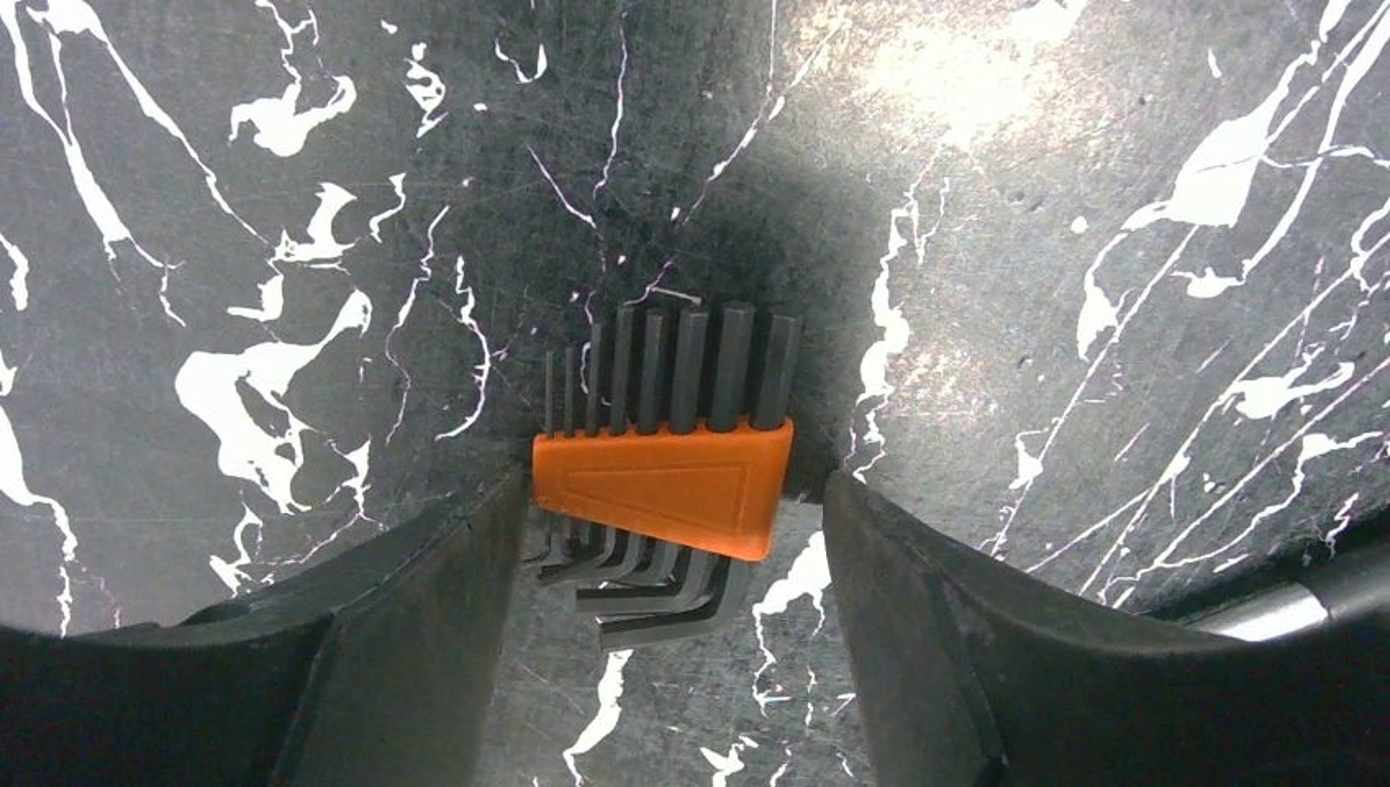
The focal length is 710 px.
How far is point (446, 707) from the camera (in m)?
0.101
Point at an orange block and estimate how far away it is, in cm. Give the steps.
Position in the image: (677, 487)
Endpoints: (533, 490), (781, 490)
Size in pixels = 781 − 533 = 248 px
Actual size ≈ 4.9 cm
Depth = focal length × actual size / size in pixels = 710 × 4.9 / 248 = 14.0 cm
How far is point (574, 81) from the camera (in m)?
0.114
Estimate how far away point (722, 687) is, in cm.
18.1
